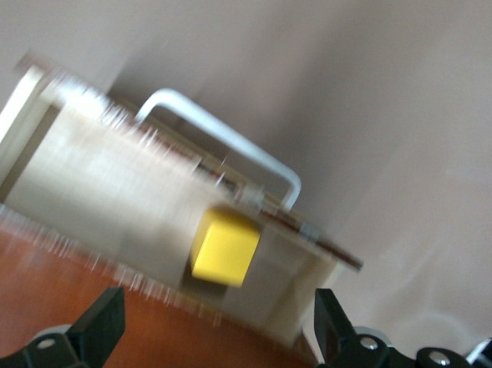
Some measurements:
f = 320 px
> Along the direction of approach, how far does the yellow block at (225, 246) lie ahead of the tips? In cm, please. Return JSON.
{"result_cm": 14.0}
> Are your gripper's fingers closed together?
No, the fingers are apart.
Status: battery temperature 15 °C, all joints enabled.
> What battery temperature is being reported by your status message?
The reported battery temperature is 15 °C.
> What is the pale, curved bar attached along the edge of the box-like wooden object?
It is a handle.
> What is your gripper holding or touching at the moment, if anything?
Nothing.
